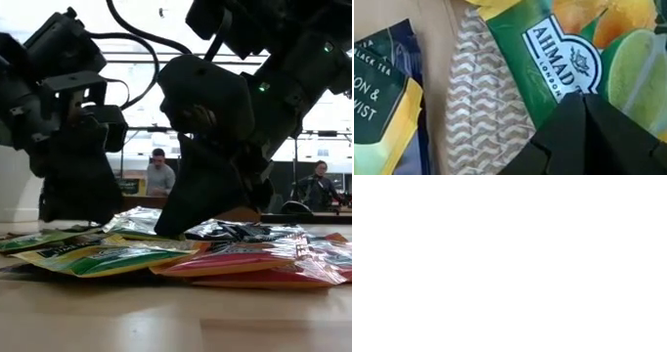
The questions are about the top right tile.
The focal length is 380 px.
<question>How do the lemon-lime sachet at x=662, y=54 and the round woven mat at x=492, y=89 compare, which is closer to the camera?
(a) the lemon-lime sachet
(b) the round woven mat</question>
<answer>(a)</answer>
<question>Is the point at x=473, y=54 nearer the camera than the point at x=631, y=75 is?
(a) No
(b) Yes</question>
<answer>(a)</answer>
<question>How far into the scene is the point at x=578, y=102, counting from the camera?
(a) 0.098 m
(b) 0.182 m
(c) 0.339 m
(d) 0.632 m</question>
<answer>(a)</answer>
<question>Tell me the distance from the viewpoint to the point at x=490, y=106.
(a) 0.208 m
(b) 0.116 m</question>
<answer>(b)</answer>
